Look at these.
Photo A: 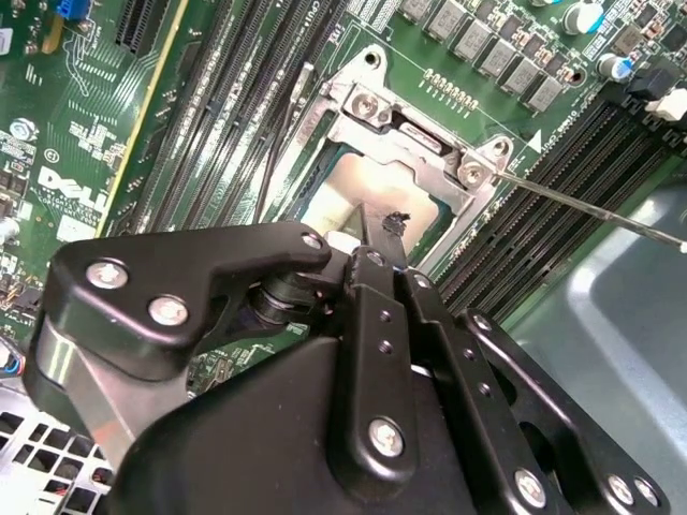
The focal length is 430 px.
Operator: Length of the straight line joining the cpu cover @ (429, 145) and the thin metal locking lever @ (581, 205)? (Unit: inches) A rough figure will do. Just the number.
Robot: 2
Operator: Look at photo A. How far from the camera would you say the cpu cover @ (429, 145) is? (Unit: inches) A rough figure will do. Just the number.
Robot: 6
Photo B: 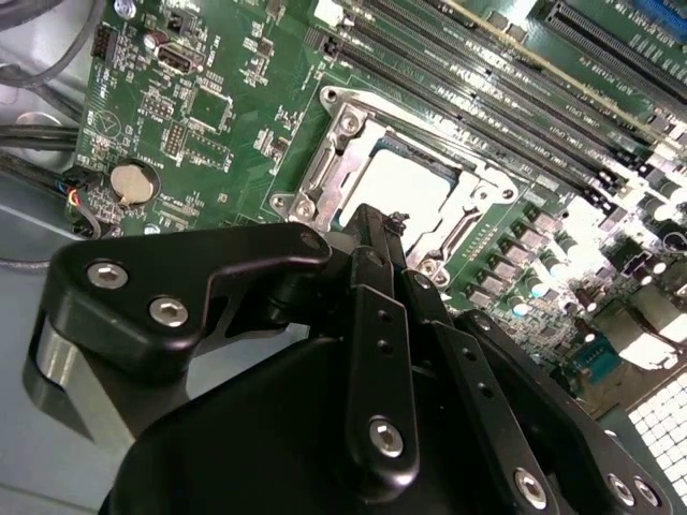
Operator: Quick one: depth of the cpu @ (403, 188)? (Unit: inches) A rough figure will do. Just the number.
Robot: 8
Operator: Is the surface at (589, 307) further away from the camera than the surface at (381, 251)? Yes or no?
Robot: Yes
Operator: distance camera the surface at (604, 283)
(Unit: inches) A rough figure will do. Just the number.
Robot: 9
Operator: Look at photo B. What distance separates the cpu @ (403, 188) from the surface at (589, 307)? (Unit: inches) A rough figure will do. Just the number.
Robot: 5
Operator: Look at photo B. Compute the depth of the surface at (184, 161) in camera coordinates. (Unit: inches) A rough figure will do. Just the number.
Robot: 8
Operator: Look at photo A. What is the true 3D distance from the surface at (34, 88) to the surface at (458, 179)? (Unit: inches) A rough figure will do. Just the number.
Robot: 6
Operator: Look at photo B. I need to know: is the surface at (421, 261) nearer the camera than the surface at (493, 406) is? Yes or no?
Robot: No
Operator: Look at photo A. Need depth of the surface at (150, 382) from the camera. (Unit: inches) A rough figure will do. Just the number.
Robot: 3
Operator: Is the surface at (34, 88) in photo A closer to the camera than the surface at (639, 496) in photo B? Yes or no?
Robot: No
